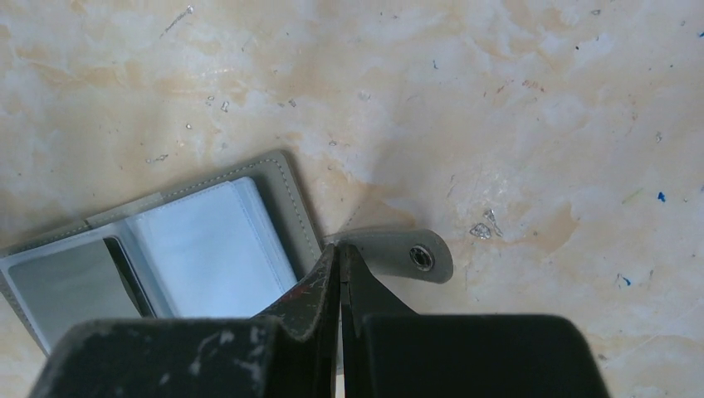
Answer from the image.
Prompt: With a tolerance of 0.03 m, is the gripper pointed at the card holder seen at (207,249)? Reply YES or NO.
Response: NO

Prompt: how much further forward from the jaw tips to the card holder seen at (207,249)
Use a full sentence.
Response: The forward offset of the card holder seen at (207,249) from the gripper's fingertips along the gripper's pointing direction is 0.006 m.

